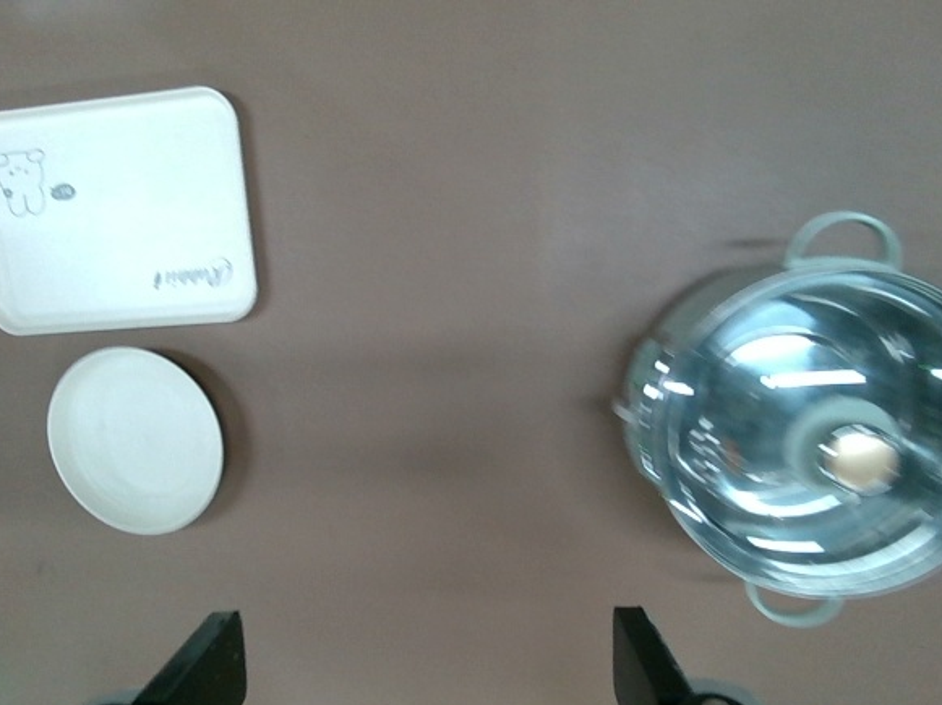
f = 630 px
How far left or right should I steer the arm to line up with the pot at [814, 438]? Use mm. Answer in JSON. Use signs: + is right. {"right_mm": 236}
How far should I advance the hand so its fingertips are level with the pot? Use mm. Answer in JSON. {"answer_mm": 241}
